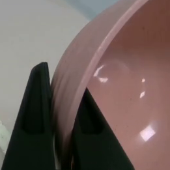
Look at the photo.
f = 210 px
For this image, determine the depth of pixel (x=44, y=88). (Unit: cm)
Approximately 9.1 cm
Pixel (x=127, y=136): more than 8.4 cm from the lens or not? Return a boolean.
True
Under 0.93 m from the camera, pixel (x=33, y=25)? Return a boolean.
True
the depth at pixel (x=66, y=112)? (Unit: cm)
Approximately 7.9 cm
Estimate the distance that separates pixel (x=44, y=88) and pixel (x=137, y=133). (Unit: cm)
Approximately 10.3 cm
